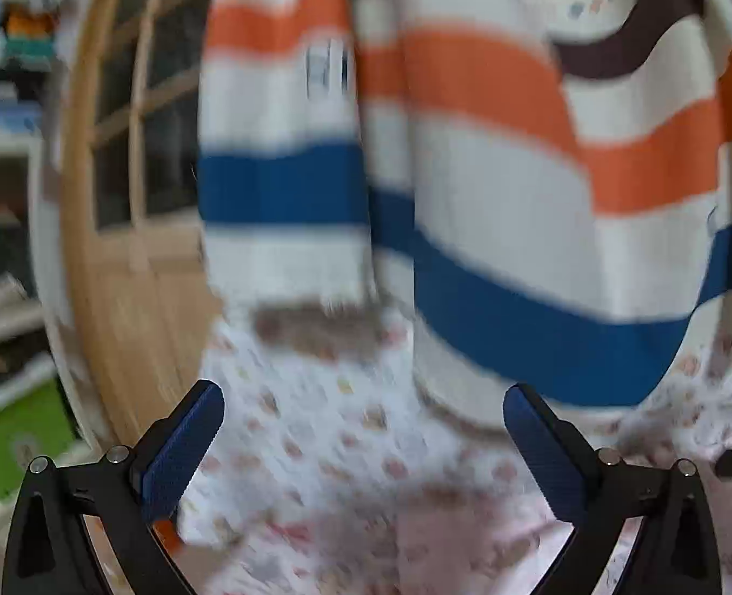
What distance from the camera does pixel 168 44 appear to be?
1.617 feet

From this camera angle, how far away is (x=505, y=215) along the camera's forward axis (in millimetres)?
173

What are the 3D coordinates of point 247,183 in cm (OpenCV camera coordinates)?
(-8.6, -8.3, 22.1)

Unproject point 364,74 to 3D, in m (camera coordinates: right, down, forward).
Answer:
(-0.001, -0.209, 0.263)

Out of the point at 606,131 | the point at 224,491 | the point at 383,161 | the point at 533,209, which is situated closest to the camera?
the point at 533,209

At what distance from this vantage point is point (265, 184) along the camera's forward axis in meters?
0.220

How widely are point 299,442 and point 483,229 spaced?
0.323 m

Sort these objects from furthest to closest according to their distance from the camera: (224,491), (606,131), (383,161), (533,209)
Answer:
(224,491)
(383,161)
(606,131)
(533,209)

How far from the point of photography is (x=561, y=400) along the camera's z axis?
7.42 inches

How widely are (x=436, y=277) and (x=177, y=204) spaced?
22.92 inches

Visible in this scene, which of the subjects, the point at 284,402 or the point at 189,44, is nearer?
the point at 284,402

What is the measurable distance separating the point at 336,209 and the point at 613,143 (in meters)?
0.229

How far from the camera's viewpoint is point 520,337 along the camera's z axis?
0.188 meters

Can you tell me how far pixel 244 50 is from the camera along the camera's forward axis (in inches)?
7.75

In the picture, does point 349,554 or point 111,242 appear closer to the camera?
point 349,554

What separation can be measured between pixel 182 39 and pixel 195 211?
1.371 ft

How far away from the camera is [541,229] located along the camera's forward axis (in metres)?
0.168

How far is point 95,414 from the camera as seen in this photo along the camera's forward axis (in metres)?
0.740

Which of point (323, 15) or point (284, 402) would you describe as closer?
point (323, 15)

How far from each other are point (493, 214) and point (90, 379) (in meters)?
1.146

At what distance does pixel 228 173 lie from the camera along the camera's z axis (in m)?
0.219

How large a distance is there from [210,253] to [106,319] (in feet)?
2.610

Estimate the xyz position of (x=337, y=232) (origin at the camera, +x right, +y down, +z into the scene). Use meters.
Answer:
(-0.018, -0.042, 0.211)
